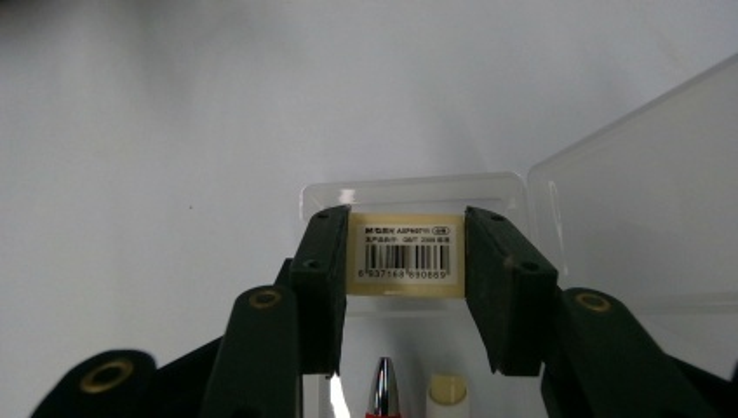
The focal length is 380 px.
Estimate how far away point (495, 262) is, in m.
0.073
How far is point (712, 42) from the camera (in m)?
0.142
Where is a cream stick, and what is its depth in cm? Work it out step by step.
Position in the image: (448, 392)
Endpoints: (427, 395), (467, 395)
Apparent span = 467 - 427 = 40 px
True span ≈ 1.2 cm
Depth = focal length · true span / apparent span = 380 · 1.2 / 40 = 11.4 cm
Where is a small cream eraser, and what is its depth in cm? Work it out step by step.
Position in the image: (406, 255)
Endpoints: (404, 294), (406, 214)
Apparent span = √((406 - 404)² + (294 - 214)²) = 80 px
True span ≈ 1.8 cm
Depth = focal length · true span / apparent span = 380 · 1.8 / 80 = 8.6 cm
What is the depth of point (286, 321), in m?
0.061
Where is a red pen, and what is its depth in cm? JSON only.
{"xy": [385, 387], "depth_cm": 11.9}
